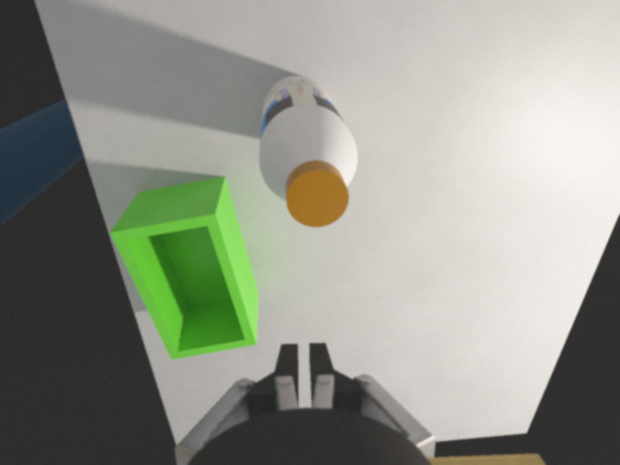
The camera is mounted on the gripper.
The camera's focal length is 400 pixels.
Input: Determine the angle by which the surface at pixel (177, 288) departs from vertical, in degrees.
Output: about 1 degree
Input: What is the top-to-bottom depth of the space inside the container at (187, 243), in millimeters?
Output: about 66 mm
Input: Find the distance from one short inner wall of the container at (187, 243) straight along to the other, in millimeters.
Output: about 122 mm
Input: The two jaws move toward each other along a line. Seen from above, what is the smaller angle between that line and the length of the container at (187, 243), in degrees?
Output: about 82 degrees
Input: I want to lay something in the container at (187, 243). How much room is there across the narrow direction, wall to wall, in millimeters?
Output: about 63 mm
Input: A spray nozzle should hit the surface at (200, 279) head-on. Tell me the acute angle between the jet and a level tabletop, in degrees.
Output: about 90 degrees
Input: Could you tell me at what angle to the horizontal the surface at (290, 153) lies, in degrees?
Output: about 65 degrees
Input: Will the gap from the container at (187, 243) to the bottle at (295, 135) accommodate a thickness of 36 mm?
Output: yep
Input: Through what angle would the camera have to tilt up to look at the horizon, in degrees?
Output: about 59 degrees
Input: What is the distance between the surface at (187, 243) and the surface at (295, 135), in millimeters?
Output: about 215 mm
